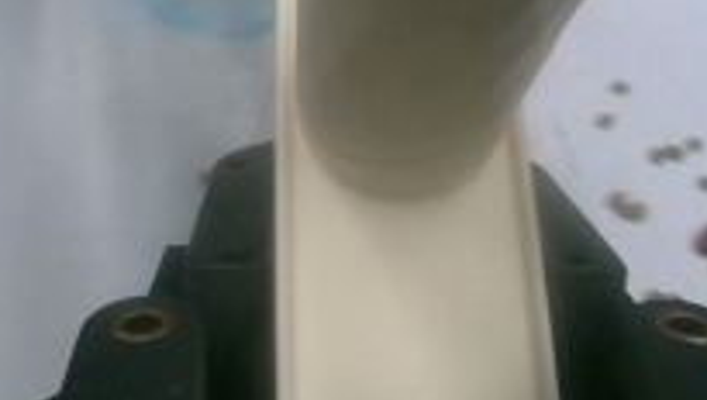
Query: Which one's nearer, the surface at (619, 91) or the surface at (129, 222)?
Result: It's the surface at (129, 222).
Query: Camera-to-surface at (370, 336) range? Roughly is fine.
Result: It's 8 centimeters away.
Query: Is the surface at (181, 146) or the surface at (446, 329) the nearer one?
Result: Closer: the surface at (446, 329)
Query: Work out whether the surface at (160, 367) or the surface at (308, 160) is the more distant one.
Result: The surface at (308, 160) lies farther out.
